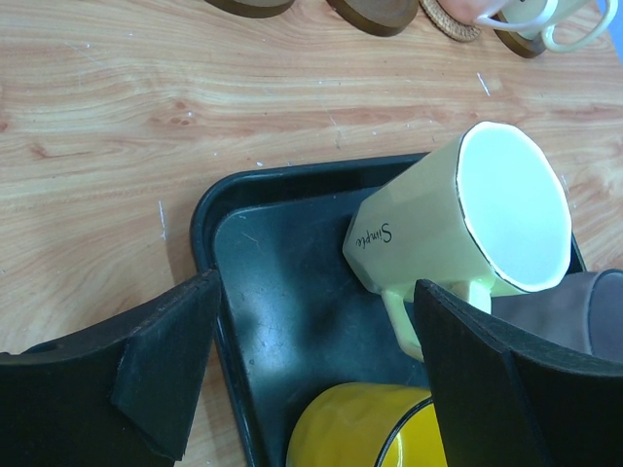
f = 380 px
Find the depth of the pale yellow-cream mug at (467, 215).
1. 0.038 metres
2. 0.156 metres
3. 0.316 metres
4. 0.077 metres
2
I'd like to know which is nearer the camera: the spot at pixel (567, 150) or the bright yellow mug at (360, 428).
1. the spot at pixel (567, 150)
2. the bright yellow mug at (360, 428)
2
Depth of the spot at pixel (323, 431) from the viewer?
1. 0.181 metres
2. 0.091 metres
1
please estimate depth for the spot at pixel (199, 237)
1. 0.112 metres
2. 0.191 metres
3. 0.325 metres
2
Range to the spot at pixel (224, 244)?
1. 0.219 metres
2. 0.106 metres
3. 0.935 metres
4. 0.453 metres
1
